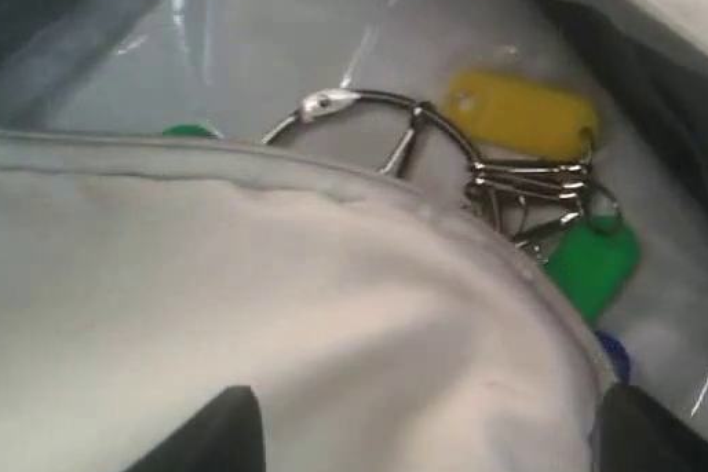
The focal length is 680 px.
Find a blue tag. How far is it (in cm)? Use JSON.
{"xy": [612, 355], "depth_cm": 19.9}
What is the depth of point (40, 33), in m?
0.195
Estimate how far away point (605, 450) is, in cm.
11.2
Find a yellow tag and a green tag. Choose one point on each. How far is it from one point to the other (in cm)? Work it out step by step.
Yellow tag: at (522, 110), depth ~ 20.2 cm
Green tag: at (592, 266), depth ~ 20.3 cm
Gap across the image ~ 5.1 cm
Depth gap = 20.3 - 20.2 = 0.1 cm
Distance = sqrt(gap across the image**2 + depth gap**2) = sqrt(5.1**2 + 0.1**2) = 5.1 cm
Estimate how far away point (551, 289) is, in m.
0.186
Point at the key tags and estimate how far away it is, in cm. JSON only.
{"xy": [537, 191], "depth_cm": 20.3}
